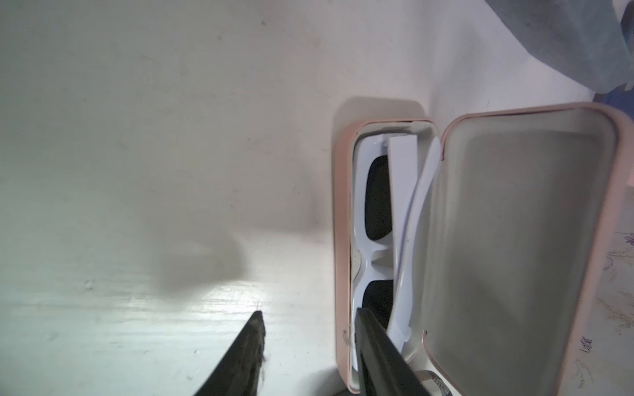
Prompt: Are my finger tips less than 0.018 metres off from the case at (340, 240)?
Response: no

